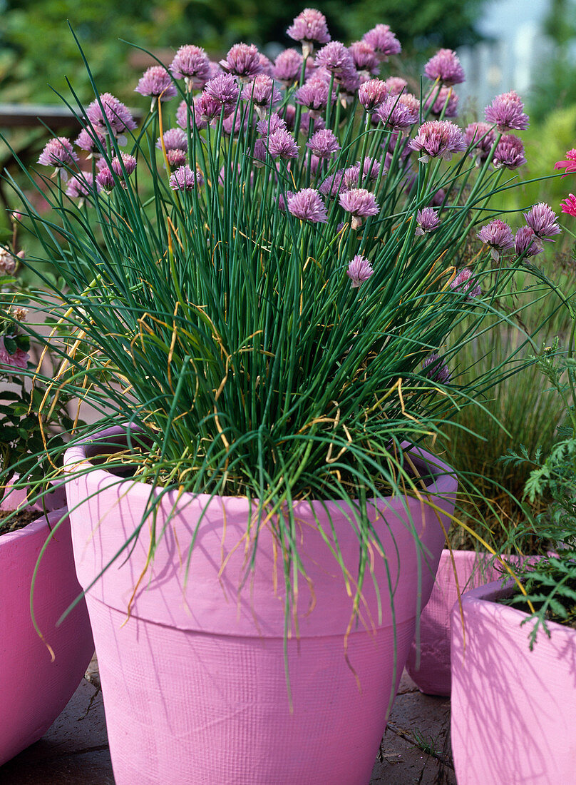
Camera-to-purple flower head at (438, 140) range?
76cm or so.
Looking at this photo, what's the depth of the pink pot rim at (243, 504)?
Somewhere near 71cm.
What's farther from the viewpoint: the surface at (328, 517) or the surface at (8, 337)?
The surface at (8, 337) is the more distant one.
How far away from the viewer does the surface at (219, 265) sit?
The depth is 82cm.
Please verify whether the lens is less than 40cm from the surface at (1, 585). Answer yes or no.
No
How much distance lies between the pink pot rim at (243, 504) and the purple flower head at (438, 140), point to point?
Around 26cm, point to point.
